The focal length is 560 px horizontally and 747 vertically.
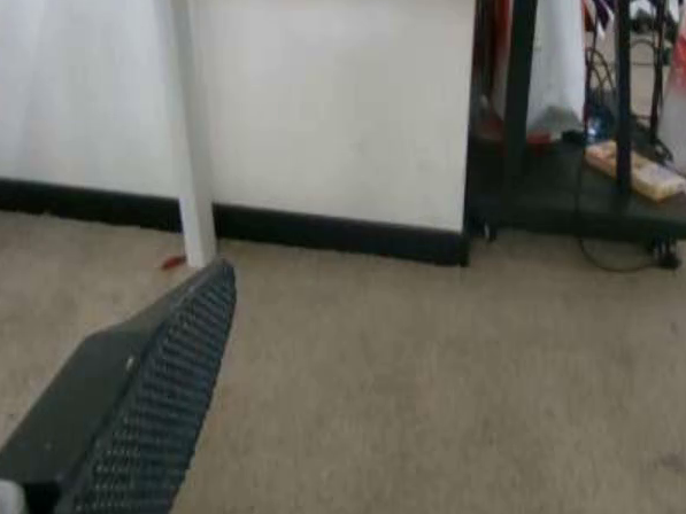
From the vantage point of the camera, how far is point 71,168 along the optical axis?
1042mm

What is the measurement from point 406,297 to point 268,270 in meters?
0.228

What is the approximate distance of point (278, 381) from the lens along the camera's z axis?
74.2 centimetres

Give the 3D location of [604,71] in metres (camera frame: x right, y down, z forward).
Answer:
(0.705, -0.373, 1.418)

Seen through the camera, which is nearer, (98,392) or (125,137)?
(98,392)

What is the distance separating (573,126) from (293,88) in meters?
0.559

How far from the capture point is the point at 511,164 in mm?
965

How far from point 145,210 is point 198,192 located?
6.76 inches

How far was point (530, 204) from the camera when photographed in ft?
3.059

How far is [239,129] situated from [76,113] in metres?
0.289

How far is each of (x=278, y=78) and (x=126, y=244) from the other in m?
0.343

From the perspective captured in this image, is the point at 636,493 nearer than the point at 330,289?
Yes

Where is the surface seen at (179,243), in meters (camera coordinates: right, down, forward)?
(-0.275, -0.018, 1.006)

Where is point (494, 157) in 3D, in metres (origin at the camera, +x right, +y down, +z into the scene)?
(0.298, -0.145, 1.071)

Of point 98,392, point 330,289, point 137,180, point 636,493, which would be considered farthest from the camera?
point 137,180

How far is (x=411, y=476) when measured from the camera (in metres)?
0.621

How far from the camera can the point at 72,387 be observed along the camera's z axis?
0.088 metres

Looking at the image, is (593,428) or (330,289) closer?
(593,428)

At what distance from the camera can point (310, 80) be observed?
2.895 ft

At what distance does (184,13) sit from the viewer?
81.6 cm

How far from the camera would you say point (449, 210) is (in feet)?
2.982

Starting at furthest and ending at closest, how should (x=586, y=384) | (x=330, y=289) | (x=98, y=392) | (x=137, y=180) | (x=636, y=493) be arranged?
(x=137, y=180), (x=330, y=289), (x=586, y=384), (x=636, y=493), (x=98, y=392)

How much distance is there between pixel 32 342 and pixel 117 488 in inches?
32.95
